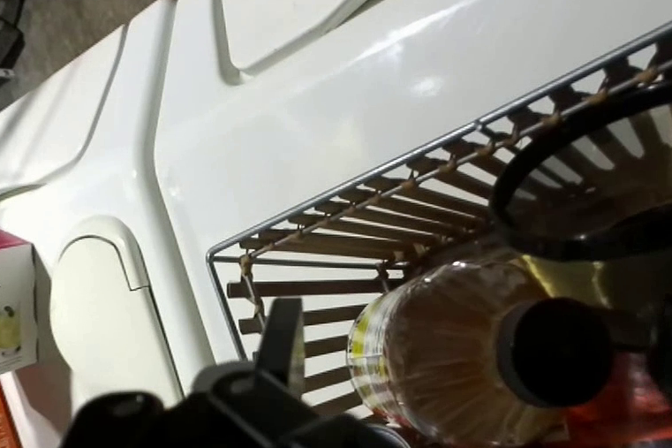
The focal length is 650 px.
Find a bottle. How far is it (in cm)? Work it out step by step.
Position in the image: (478, 353)
Edge pixels: (432, 269), (529, 443)
Apparent size = sqrt((529 - 432)**2 + (443 - 269)**2) = 199 px
Physical size ~ 6.8 cm
Depth = focal length * physical size / apparent size = 650 * 6.8 / 199 = 22.2 cm
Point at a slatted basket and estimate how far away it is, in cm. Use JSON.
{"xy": [340, 249], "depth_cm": 35.1}
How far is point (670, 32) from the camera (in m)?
0.202
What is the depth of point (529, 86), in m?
0.334
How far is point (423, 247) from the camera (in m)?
0.364
